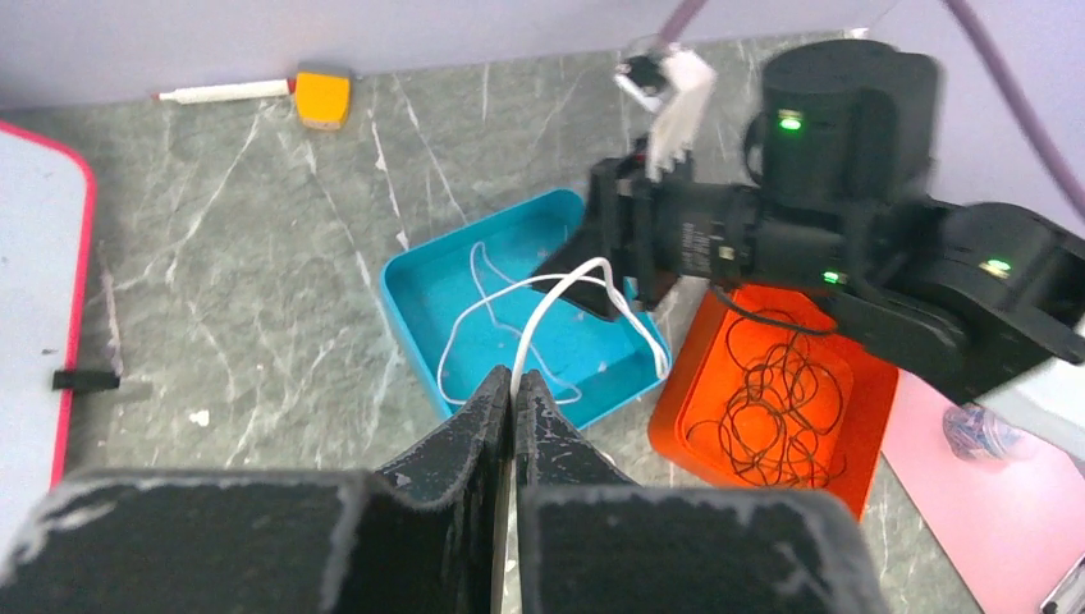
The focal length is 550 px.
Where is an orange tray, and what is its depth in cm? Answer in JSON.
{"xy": [678, 409], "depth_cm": 45.3}
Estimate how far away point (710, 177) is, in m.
0.583
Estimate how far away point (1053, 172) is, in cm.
57.8
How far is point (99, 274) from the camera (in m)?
0.413
